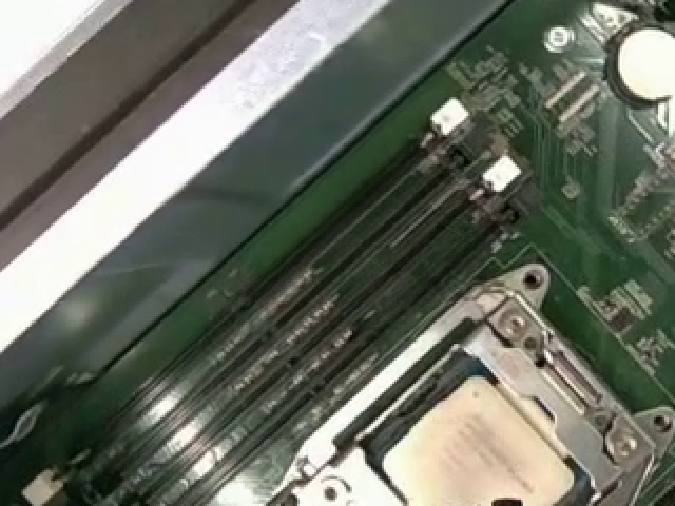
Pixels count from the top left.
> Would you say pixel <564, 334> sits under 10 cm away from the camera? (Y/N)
N.
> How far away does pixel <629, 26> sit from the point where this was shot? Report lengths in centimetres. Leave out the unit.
22.6
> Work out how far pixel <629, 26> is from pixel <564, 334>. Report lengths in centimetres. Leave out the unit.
8.9
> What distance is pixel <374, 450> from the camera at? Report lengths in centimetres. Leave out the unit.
23.8
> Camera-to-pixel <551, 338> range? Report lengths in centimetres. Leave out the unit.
23.1
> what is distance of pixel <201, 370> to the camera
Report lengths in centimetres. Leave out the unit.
24.3
